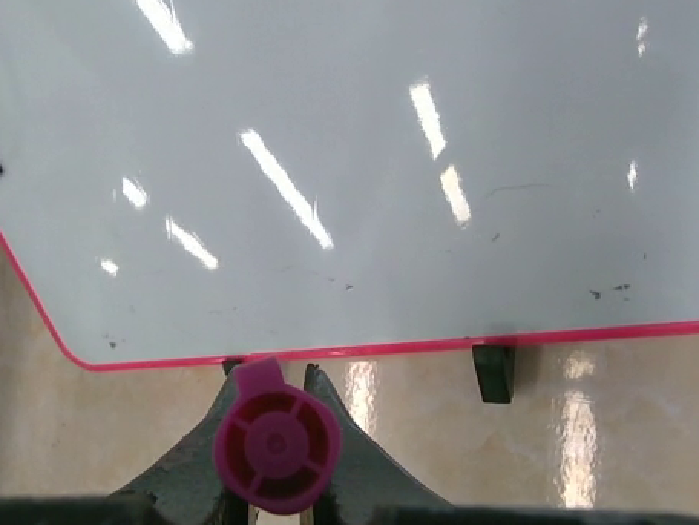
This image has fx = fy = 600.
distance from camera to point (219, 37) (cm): 26.4
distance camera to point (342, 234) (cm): 28.8
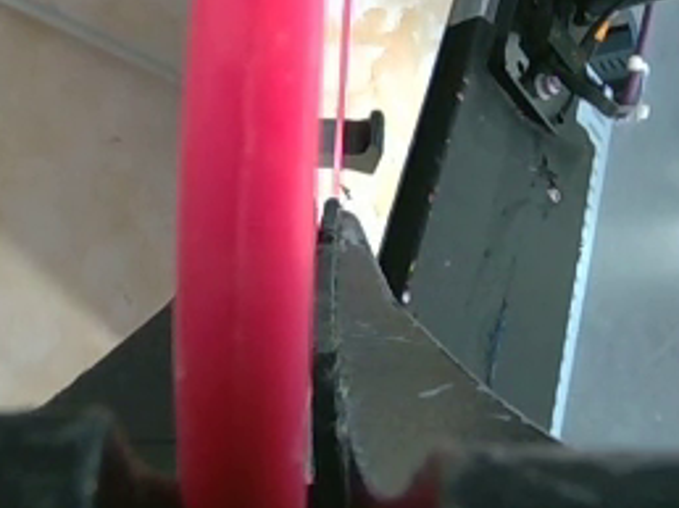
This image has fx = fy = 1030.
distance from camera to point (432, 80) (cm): 44.7
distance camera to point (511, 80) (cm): 47.3
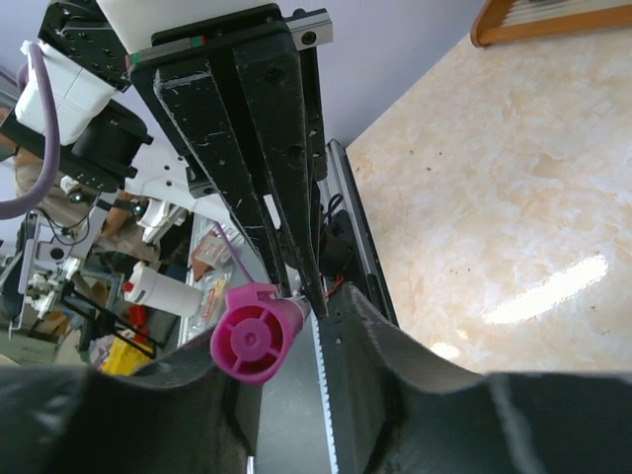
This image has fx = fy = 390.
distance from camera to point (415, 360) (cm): 7.7
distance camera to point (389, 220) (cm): 59.3
